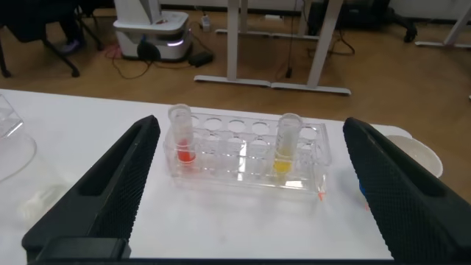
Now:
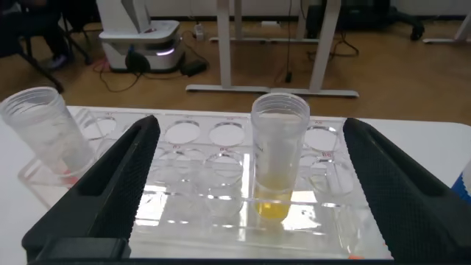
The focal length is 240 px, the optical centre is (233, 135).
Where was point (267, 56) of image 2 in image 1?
[269, 50]
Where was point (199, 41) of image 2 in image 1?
[205, 32]
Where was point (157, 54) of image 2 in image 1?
[167, 44]
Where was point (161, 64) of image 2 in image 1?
[171, 54]
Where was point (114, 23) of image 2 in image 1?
[128, 14]
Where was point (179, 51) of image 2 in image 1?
[188, 42]
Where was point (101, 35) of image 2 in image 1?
[115, 24]
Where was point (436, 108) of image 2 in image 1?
[417, 108]
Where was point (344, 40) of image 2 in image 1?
[342, 38]
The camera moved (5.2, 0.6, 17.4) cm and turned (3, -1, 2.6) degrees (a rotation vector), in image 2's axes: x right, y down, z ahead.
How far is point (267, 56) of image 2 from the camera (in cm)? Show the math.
Same point in image 1: (269, 50)
Lens distortion: small
Without the rotation = (269, 50) rotated by (-3, 1, -2.6) degrees = (269, 62)
Disparity in y = 62 - 56 = 6 px, too small to triangulate
Estimated depth ≈ 212.8 cm
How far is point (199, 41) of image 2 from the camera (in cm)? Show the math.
Same point in image 1: (205, 32)
Lens distortion: small
Without the rotation = (205, 32) rotated by (-3, 1, -2.6) degrees = (206, 48)
Disparity in x = 206 - 199 = 7 px, too small to triangulate
Estimated depth ≈ 243.0 cm
